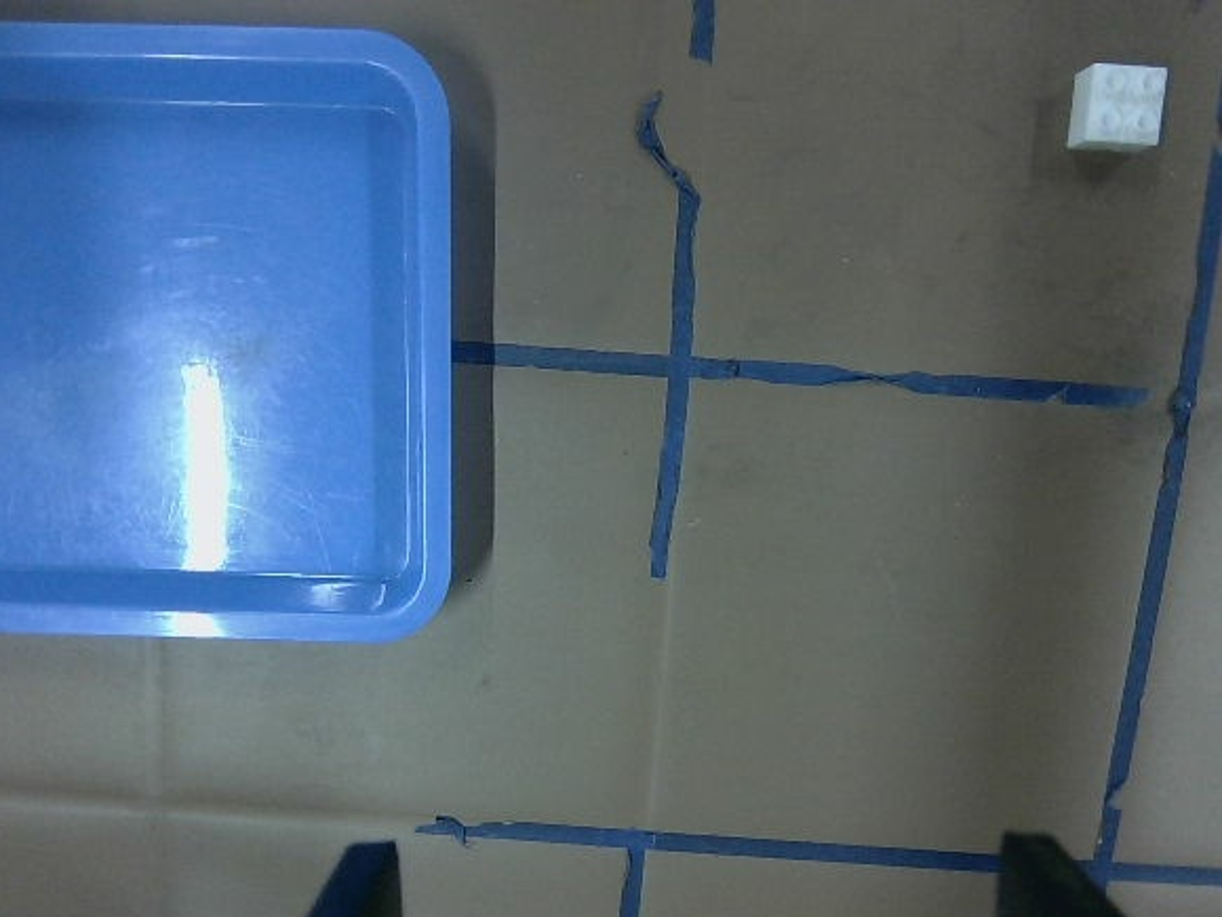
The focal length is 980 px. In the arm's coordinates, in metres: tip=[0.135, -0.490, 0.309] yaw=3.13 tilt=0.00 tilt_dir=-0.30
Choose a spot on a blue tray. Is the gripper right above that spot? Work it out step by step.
Blue tray: at (199, 216)
Where the gripper would land: (650, 553)
Offset right in the picture ≈ -0.204 m
Offset up in the picture ≈ 0.163 m
Picture right, in the arm's axes = (cos(yaw), sin(yaw)) = (cos(3.13), sin(3.13)) = (-1.000, 0.012)
Picture up, in the arm's axes = (-sin(yaw), cos(yaw)) = (-0.012, -1.000)
Move = offset right · picture right + offset up · picture up = -0.204 · (-1.000, 0.012) + 0.163 · (-0.012, -1.000) = (0.202, -0.165) m
Goal = tip + move = (0.135, -0.490) + (0.202, -0.165) = (0.337, -0.655) m
Distance to move = √(0.202² + (-0.165)²) = 0.261 m
Lined up (within 0.02 m)? 0.261 ≥ 0.02, so no
